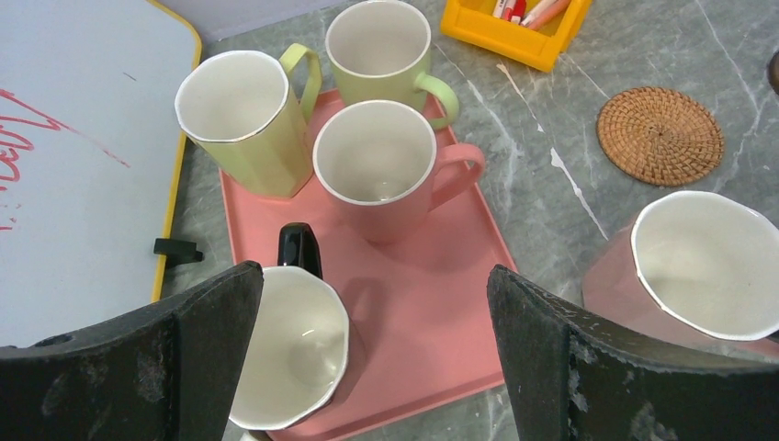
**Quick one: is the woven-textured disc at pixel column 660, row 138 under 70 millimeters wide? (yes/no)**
no

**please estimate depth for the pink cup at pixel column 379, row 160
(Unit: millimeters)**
322 millimeters

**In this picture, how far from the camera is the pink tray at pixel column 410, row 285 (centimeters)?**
32.8 centimeters

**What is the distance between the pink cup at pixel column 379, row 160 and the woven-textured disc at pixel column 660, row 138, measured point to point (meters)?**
0.260 meters

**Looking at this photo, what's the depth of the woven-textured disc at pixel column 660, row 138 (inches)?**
14.1 inches

